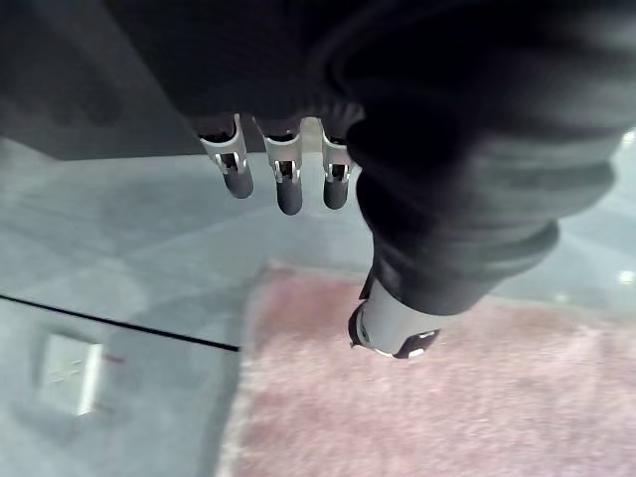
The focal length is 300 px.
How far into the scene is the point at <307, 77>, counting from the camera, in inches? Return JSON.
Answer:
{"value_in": 2.6}
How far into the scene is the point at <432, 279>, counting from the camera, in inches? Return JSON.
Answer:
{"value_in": 3.1}
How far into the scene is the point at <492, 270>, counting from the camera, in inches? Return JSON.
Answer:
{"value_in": 3.0}
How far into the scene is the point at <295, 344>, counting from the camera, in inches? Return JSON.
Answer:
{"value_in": 10.2}
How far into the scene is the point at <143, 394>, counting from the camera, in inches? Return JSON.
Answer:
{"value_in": 12.0}
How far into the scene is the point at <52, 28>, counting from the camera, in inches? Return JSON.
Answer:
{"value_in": 7.3}
